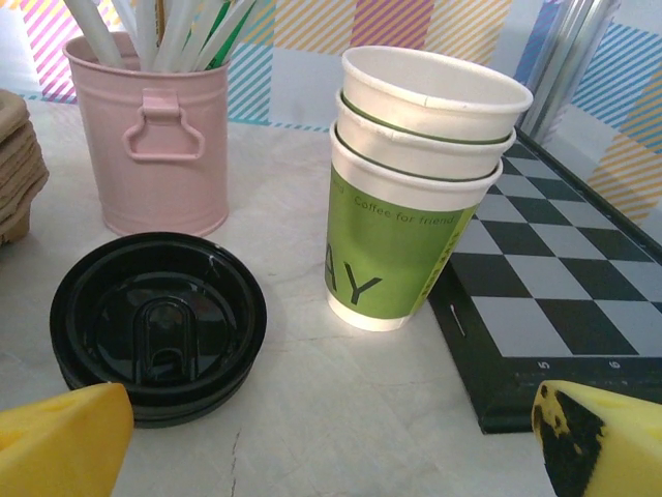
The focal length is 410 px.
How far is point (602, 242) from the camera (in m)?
0.295
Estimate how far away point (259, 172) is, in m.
0.387
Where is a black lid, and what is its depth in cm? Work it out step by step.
Position in the image: (159, 313)
Edge pixels: (67, 273), (247, 374)
Apparent size = sqrt((247 - 67)^2 + (374 - 273)^2) = 206 px
Real size: about 9.0 cm
Distance from the camera = focal length * real size / apparent size = 410 * 9.0 / 206 = 17.9 cm
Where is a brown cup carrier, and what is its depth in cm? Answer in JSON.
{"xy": [24, 173], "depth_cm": 22.1}
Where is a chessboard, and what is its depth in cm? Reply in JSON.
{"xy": [548, 290], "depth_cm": 24.2}
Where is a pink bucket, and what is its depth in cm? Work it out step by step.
Position in the image: (155, 126)
Edge pixels: (85, 135), (226, 134)
Apparent size = sqrt((226 - 85)^2 + (135 - 134)^2) = 141 px
Real size: about 8.5 cm
Distance from the camera = focal length * real size / apparent size = 410 * 8.5 / 141 = 24.7 cm
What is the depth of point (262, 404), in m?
0.201
